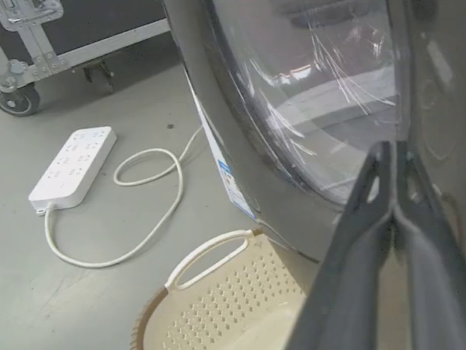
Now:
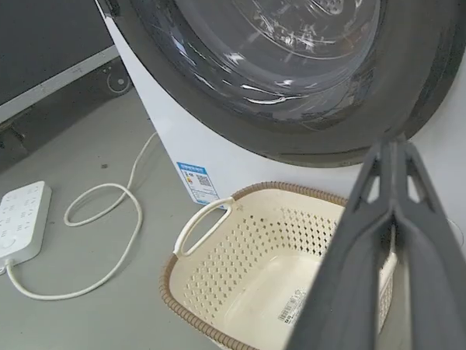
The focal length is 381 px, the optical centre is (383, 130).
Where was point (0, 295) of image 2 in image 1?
[32, 238]
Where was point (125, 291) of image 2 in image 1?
[134, 281]
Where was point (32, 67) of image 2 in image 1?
[130, 10]
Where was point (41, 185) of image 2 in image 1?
[107, 131]
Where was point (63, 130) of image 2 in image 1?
[150, 74]
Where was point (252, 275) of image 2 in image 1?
[257, 316]
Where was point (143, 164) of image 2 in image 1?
[203, 135]
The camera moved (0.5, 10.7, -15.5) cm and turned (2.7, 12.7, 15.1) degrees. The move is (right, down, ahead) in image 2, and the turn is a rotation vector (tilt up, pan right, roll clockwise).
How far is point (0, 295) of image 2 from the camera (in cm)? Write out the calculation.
In image 1: (32, 238)
Lens distortion: too large to triangulate
Depth ≈ 67.7 cm
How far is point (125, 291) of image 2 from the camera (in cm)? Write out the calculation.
In image 1: (134, 281)
Lens distortion: too large to triangulate
Depth ≈ 66.5 cm
